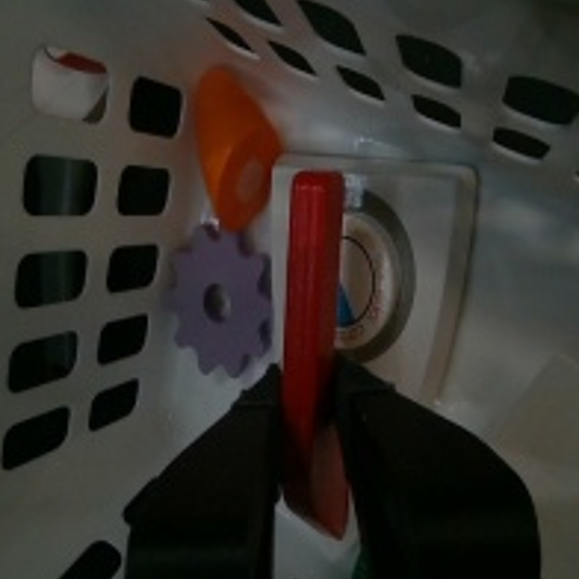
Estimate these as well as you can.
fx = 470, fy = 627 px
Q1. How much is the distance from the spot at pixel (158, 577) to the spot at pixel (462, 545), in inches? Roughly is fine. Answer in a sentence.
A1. Measured point to point, the spot at pixel (158, 577) and the spot at pixel (462, 545) are 2 in apart.

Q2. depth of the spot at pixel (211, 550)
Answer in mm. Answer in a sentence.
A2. The distance between the lens and the spot at pixel (211, 550) is 69 mm.

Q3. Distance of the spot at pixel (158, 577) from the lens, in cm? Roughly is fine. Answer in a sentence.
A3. The spot at pixel (158, 577) has a depth from the camera of 7 cm.

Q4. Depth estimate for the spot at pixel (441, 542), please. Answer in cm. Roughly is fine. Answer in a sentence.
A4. The spot at pixel (441, 542) appears at a camera distance of 7 cm.

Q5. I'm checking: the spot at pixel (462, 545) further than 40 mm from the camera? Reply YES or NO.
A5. YES

